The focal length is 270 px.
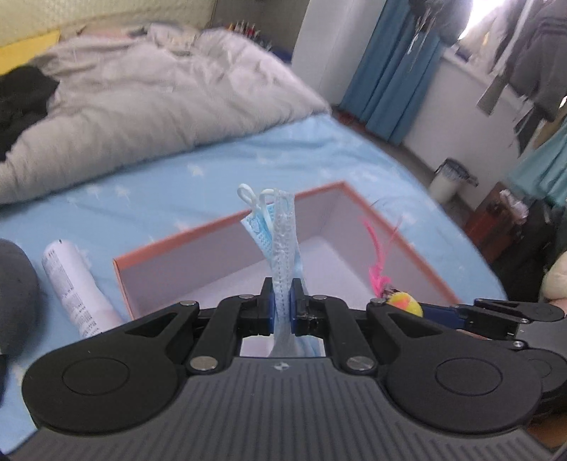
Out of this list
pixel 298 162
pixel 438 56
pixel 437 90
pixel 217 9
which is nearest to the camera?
pixel 298 162

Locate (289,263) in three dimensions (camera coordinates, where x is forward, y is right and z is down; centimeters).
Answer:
(13.7, 0.3, 2.1)

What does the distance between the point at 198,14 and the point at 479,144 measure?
2132 mm

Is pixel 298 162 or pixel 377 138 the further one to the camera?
pixel 377 138

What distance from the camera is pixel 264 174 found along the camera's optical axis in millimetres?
501

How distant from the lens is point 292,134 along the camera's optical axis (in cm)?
61.9

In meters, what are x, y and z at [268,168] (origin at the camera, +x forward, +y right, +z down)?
(0.515, -0.029, -0.106)

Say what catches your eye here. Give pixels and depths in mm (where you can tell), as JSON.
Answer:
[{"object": "white printed tube", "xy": [74, 287], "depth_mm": 225}, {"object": "bird", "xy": [404, 305]}, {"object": "orange-rimmed box", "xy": [227, 222], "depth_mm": 263}, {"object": "light blue bed sheet", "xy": [170, 192], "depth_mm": 411}, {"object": "folded blue face mask", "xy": [280, 241], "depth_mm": 138}, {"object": "grey plush", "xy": [14, 284]}]

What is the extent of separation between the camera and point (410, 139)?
6.486 ft

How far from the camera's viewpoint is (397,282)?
32.6cm

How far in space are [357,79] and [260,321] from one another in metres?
2.29

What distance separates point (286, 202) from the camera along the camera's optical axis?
14.1cm

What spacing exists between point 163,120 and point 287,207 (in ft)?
1.25

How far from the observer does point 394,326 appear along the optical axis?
0.08m

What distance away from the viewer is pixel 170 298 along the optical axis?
0.28 metres

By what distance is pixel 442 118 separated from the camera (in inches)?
65.95

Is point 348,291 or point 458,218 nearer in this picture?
point 348,291

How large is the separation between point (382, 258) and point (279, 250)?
24.1 centimetres
